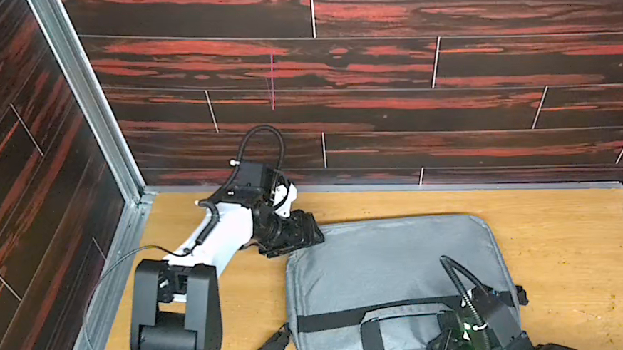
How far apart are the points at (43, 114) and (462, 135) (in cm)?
81.0
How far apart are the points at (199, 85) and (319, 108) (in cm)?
24.0
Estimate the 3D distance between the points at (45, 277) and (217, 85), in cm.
47.4
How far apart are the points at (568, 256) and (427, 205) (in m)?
0.32
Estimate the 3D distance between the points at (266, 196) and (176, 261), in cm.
29.4
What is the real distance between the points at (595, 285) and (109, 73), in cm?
105.4
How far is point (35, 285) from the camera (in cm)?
89.4
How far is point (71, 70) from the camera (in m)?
0.98
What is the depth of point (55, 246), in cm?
94.9
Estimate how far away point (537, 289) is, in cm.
105.6
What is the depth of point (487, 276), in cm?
98.6
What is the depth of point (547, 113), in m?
1.09
